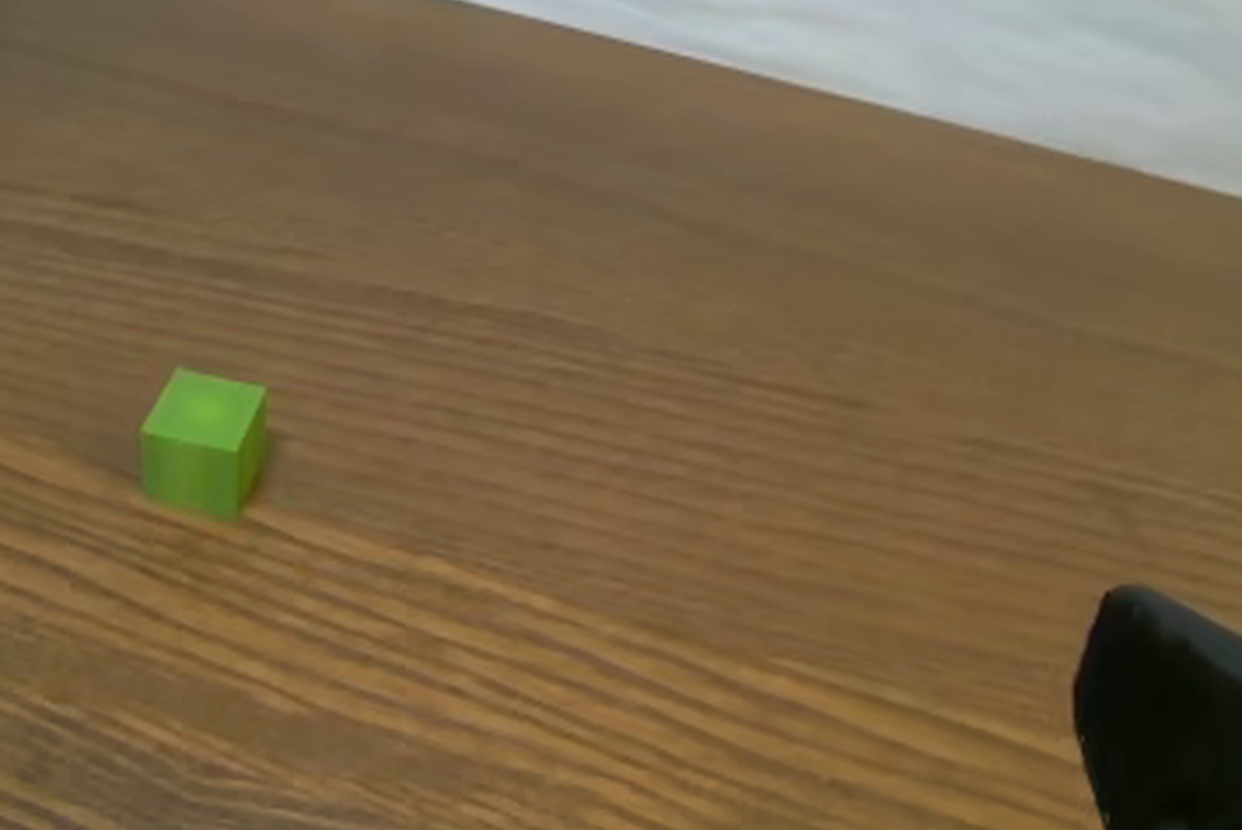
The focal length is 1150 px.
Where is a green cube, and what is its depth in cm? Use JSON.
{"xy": [204, 439], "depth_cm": 30.5}
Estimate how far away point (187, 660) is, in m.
0.273
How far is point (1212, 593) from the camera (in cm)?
35.1
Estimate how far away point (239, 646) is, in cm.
27.9
